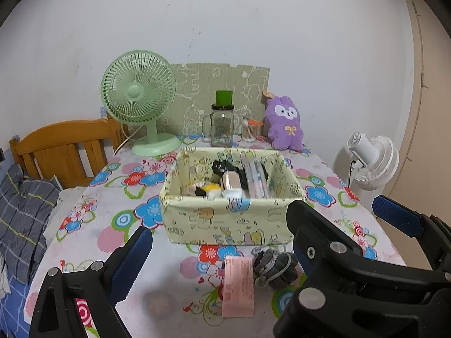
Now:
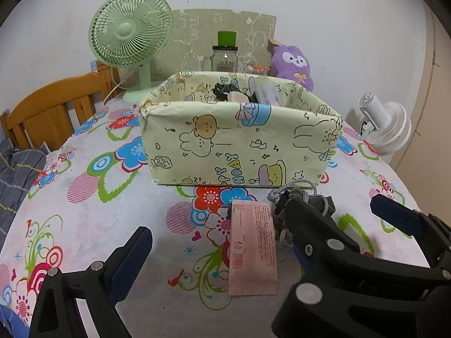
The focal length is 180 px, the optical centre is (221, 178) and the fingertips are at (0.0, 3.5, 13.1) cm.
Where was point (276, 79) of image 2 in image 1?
[263, 150]
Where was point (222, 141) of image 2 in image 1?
[218, 220]
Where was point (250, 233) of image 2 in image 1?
[236, 279]
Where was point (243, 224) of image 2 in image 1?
[232, 274]
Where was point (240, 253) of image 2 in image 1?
[229, 292]
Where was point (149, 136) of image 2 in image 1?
[167, 216]
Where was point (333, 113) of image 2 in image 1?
[300, 193]
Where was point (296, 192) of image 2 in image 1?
[268, 252]
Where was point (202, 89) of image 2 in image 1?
[203, 162]
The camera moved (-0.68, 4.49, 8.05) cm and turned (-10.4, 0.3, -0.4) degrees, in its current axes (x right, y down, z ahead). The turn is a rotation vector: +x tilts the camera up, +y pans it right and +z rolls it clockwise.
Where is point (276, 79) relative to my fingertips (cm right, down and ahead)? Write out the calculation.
Match in image 1: (263, 150)
Lens distortion: too large to triangulate
Depth by eye ≈ 24.4 cm
Right of the camera ≈ 8.6 cm
Down from the camera ≈ -15.6 cm
From the fingertips = (right, down, depth) - fingertips = (8.6, -15.6, 24.4) - (0.0, 3.5, 13.1) = (8.6, -19.1, 11.3) cm
Between the fingers? no
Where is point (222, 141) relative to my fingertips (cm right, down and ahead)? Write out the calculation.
Match in image 1: (218, 220)
Lens distortion: small
Corrected for the turn = (218, 220) rotated by (10.4, -0.3, 0.4) degrees = (217, 187)
Disparity in y = 187 - 141 = 46 px
Pixels from centre = 187 - 178 = 9 px
Depth = (focal length · move down - pixels from centre · move ahead) / disparity = (180 · 4.49 - 9 · 8.05) / 46 = (808.2 - 72.45) / 46 = 735.75 / 46 = 16.0 cm
Right of the camera = (x - centre x) · depth / focal length = (222 - 221) · 16.0 / 180 = 0.1 cm
Down from the camera = (y - centre y) · depth / focal length = (141 - 178) · 16.0 / 180 = -3.3 cm
From the fingertips = (right, down, depth) - fingertips = (0.1, -3.3, 16.0) - (0.0, 3.5, 13.1) = (0.1, -6.8, 2.9) cm
Between the fingers? no
